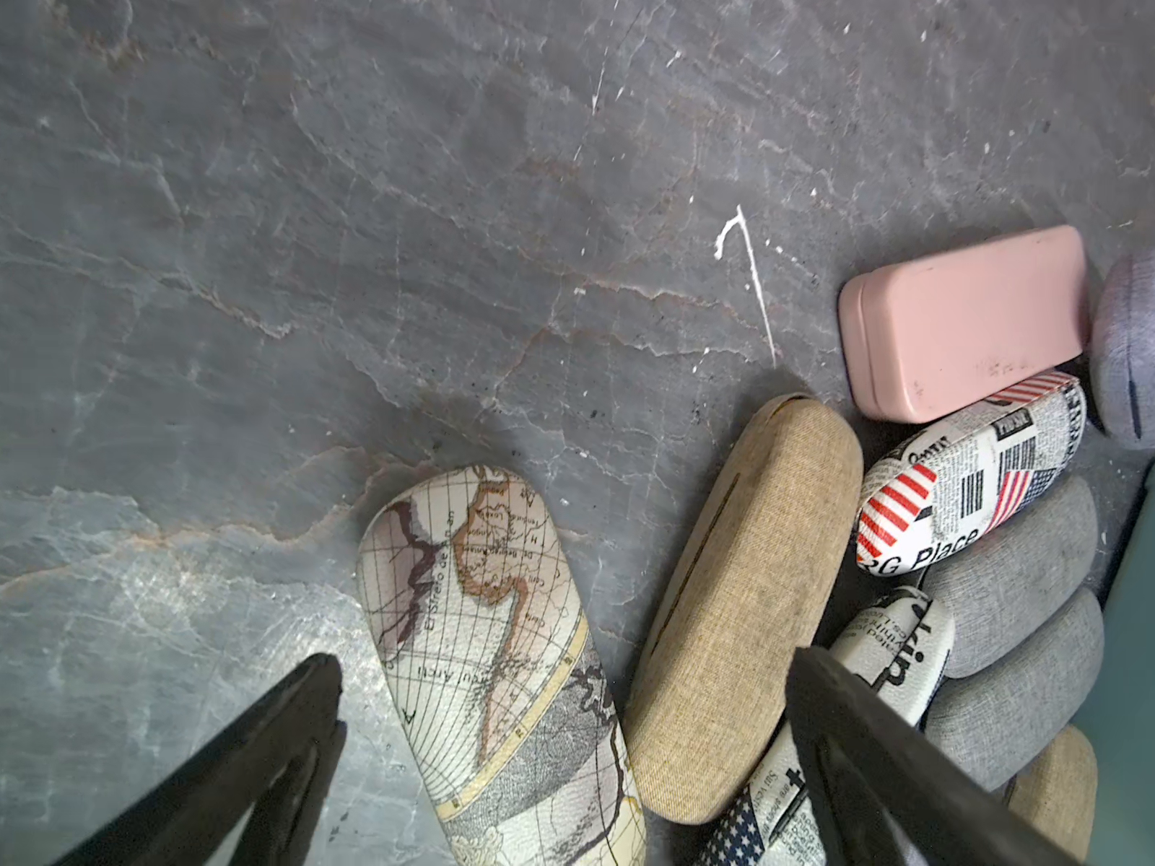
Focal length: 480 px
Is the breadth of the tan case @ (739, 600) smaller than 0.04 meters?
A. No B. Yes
A
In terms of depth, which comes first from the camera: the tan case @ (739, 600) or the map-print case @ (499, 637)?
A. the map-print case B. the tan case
A
